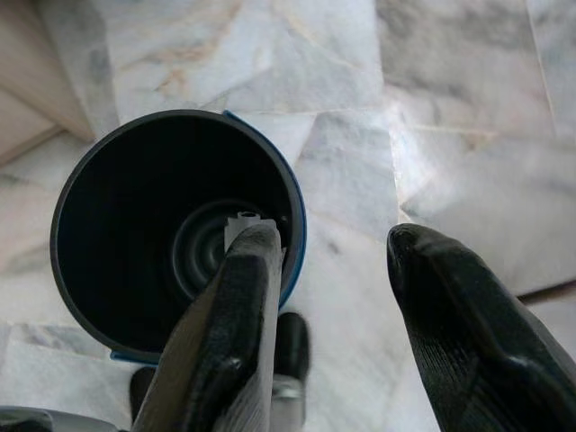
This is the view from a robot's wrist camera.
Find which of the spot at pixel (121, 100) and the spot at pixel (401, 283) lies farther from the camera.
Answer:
the spot at pixel (121, 100)
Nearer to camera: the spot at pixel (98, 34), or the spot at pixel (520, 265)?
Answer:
the spot at pixel (520, 265)
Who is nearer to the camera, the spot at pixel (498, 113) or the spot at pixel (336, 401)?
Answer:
the spot at pixel (336, 401)
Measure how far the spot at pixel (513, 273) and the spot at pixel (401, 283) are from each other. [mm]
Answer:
around 717 mm
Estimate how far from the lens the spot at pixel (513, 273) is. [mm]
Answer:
around 676 mm
